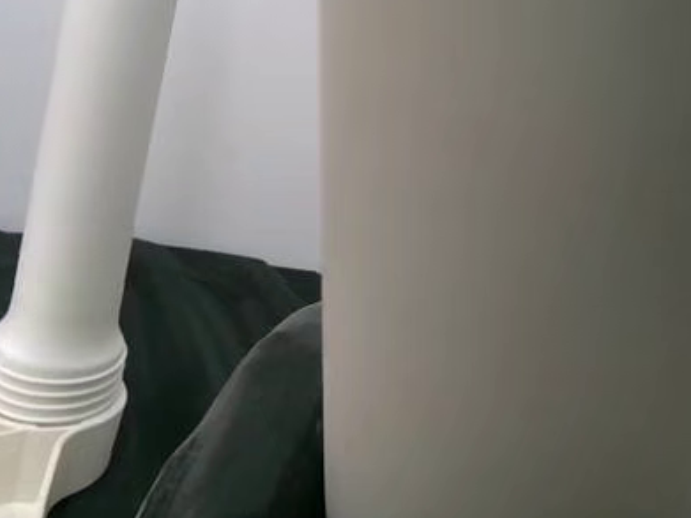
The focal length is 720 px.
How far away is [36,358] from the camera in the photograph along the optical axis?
31.0 cm

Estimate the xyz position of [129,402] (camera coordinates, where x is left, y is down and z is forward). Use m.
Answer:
(0.102, 0.069, 0.359)

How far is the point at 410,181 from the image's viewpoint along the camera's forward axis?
0.168 ft

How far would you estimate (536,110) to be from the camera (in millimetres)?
44

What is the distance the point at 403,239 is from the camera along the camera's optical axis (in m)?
0.05

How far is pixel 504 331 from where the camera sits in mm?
51

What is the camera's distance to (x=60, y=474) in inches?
12.02

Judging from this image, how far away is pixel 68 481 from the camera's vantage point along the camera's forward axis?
1.007 ft

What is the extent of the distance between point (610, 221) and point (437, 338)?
0.053 ft

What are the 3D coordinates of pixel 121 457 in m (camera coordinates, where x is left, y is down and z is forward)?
(0.096, 0.086, 0.325)

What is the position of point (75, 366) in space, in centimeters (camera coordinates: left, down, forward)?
(11.1, 4.5, 31.3)

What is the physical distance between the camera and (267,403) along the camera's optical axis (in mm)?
65

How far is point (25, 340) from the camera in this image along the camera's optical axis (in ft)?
1.02

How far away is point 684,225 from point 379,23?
2.5 centimetres
